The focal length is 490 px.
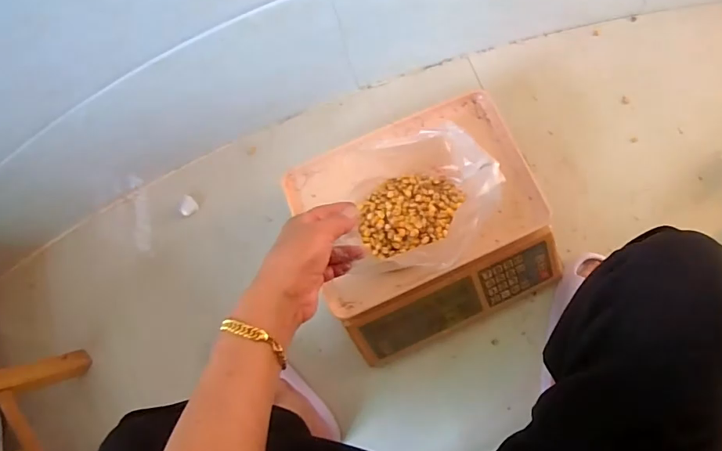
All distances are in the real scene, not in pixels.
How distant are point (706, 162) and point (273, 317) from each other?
32.04 inches

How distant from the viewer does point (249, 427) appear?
0.320 metres

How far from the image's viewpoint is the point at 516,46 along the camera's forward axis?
83.1cm

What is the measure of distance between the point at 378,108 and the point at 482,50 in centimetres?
21.9

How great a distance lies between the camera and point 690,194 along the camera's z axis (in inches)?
28.28

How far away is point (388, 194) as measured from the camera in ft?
2.133

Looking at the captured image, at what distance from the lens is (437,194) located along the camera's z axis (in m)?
0.658

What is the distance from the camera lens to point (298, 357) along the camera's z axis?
755mm

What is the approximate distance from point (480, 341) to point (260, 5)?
581 mm

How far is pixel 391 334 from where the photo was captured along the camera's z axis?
0.698m

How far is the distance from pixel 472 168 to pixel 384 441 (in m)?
0.454

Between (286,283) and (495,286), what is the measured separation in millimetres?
409

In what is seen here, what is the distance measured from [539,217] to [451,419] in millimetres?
337

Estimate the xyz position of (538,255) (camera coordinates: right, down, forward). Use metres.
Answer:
(0.257, 0.044, 0.672)

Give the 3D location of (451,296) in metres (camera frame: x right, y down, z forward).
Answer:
(0.131, 0.103, 0.689)

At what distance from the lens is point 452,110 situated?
693 mm

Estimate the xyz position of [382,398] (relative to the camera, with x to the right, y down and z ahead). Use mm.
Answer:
(24, 268, 727)

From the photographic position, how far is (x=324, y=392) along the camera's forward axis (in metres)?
0.735
